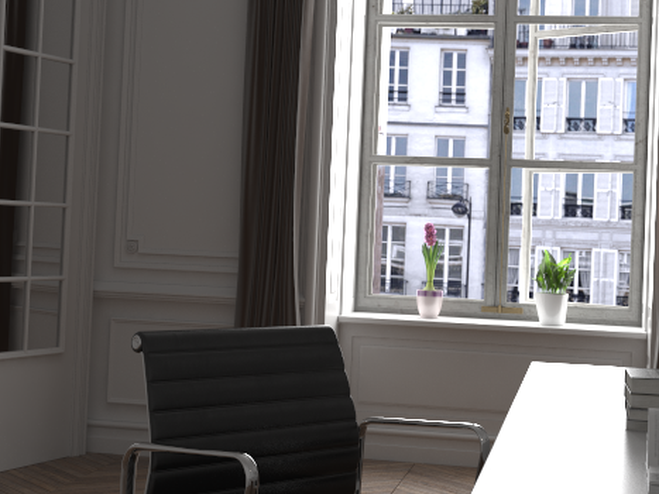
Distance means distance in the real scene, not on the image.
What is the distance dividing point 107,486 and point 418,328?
1.69 metres

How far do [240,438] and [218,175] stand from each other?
3.71 metres

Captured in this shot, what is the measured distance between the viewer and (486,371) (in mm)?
6025

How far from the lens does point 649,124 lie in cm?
598

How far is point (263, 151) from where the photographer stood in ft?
19.0

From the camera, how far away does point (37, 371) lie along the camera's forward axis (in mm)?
5675

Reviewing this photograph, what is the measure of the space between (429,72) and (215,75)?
11.8 ft

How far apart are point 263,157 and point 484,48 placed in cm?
384

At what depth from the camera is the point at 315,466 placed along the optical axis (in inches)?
95.7

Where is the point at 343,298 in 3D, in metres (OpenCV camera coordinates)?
(0.07, 0.25, 6.18)

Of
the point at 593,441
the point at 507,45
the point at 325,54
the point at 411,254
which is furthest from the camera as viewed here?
the point at 411,254

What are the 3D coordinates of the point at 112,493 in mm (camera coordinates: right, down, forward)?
(-887, 1003, 5161)

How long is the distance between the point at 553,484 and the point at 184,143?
4294mm

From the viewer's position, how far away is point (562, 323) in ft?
19.8

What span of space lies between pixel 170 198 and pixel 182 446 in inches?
157

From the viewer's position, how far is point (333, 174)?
5.88m

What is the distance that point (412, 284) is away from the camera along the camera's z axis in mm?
9264

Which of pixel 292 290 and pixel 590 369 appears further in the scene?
pixel 292 290

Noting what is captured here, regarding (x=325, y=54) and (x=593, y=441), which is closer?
(x=593, y=441)

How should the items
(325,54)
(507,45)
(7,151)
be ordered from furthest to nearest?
(507,45) > (325,54) > (7,151)

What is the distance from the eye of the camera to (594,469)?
6.63 feet

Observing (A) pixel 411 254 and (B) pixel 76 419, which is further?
(A) pixel 411 254

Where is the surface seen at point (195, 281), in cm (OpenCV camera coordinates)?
(-64, 16, 596)
